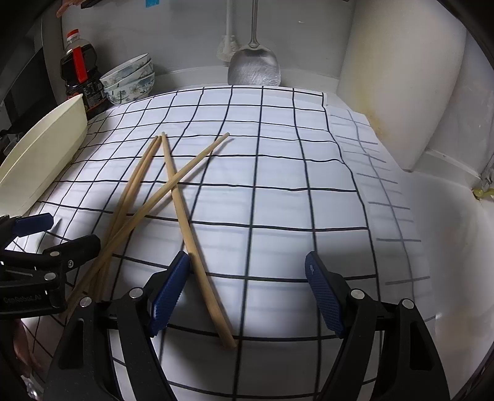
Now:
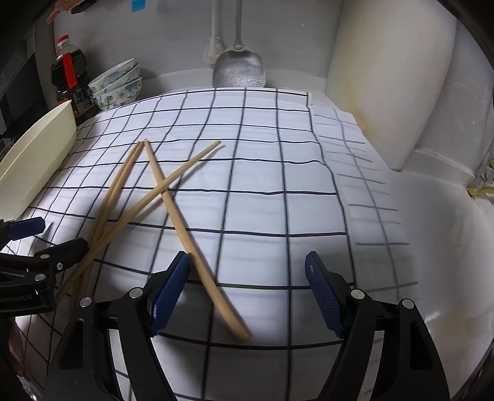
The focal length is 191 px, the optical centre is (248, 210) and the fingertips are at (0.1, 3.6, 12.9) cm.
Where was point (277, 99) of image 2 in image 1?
[294, 98]
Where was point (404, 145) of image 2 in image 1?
[415, 147]
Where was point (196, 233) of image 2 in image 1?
[223, 227]
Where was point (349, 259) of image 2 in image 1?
[371, 252]
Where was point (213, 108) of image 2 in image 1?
[231, 105]
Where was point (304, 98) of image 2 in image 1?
[320, 98]
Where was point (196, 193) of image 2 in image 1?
[221, 188]
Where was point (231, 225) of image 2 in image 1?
[259, 219]
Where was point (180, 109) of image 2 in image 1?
[197, 105]
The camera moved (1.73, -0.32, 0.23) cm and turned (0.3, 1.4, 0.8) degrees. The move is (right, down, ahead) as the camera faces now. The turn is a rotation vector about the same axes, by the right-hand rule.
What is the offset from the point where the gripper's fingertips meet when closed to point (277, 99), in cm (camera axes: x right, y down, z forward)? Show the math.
Same point in image 1: (294, 98)
Lens distortion: too large to triangulate
Estimated depth ≈ 24.5 cm
Right of the camera ≈ 4.4 cm
Down from the camera ≈ -16.5 cm
From the fingertips = (right, down, depth) − fingertips = (4.4, -16.5, 24.5) − (0.1, 3.6, 12.9) = (4.3, -20.1, 11.6) cm
Between the fingers? no
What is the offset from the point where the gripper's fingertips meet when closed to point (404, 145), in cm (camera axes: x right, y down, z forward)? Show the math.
Same point in image 1: (415, 147)
Lens distortion: too large to triangulate
Estimated depth ≈ 16.7 cm
Right of the camera ≈ 19.6 cm
Down from the camera ≈ -8.1 cm
From the fingertips = (right, down, depth) − fingertips = (19.6, -8.1, 16.7) − (0.1, 3.6, 12.9) = (19.5, -11.7, 3.8) cm
Between the fingers? no
